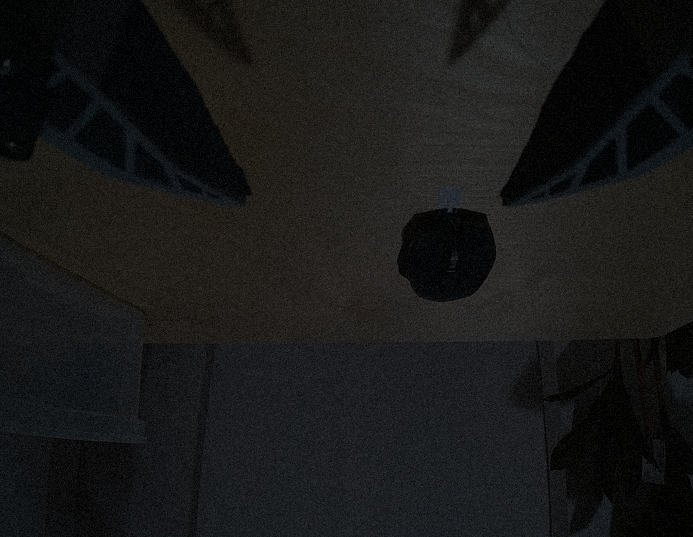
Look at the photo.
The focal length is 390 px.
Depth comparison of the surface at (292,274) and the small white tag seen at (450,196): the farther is the surface at (292,274).
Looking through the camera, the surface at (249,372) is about 58.1 inches away.
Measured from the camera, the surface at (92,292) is 16.0 inches away.
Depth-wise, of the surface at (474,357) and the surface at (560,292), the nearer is the surface at (560,292).
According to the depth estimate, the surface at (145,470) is 62.8 inches from the camera.
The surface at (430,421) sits 56.8 inches from the camera.
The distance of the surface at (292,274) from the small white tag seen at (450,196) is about 7.0 inches.
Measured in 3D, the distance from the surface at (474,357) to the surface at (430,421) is 12.5 inches.
